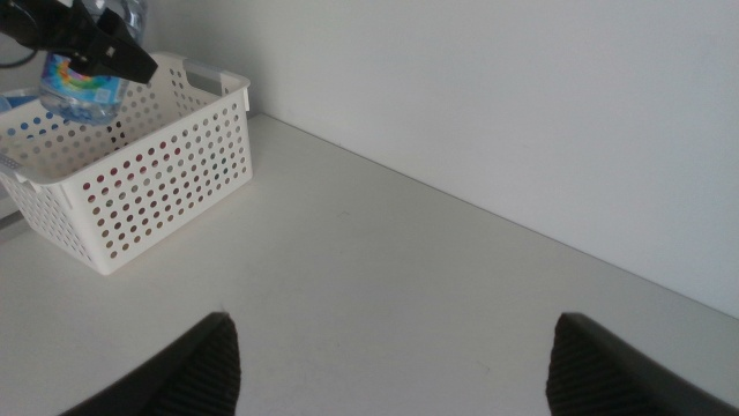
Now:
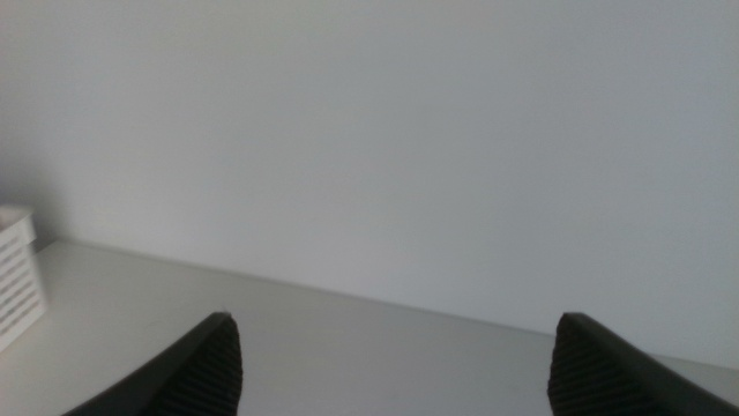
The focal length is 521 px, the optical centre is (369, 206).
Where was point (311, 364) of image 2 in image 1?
[500, 295]
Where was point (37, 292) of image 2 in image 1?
[246, 159]
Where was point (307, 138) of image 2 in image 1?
[556, 43]
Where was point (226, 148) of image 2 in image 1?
[454, 43]
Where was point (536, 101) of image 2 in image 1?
out of view
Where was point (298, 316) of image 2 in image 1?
[490, 240]
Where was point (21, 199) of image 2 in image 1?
[238, 67]
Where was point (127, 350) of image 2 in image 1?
[319, 233]
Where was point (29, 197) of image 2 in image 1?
[246, 66]
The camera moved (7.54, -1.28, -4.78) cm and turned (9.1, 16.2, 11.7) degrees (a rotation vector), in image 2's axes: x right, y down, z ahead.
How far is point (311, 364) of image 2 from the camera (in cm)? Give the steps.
Match in image 1: (500, 295)
Lens distortion: small
Corrected for the turn = (500, 295) rotated by (-9.1, -16.2, -11.7) degrees = (376, 364)
Disparity in x = 376 - 311 = 65 px
Pixels from centre = 376 - 369 = 7 px
Depth = (focal length * move right - pixels from centre * move ahead) / disparity = (521 * 7.54 - 7 * (-4.78)) / 65 = (3928.34 - (-33.46)) / 65 = 3961.8 / 65 = 61.0 cm
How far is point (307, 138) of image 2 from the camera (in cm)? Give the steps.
Match in image 1: (556, 43)
Lens distortion: small
Corrected for the turn = (556, 43) rotated by (-9.1, -16.2, -11.7) degrees = (373, 119)
Disparity in x = 373 - 307 = 66 px
Pixels from centre = 373 - 369 = 4 px
Depth = (focal length * move right - pixels from centre * move ahead) / disparity = (521 * 7.54 - 4 * (-4.78)) / 66 = (3928.34 - (-19.12)) / 66 = 3947.46 / 66 = 59.8 cm
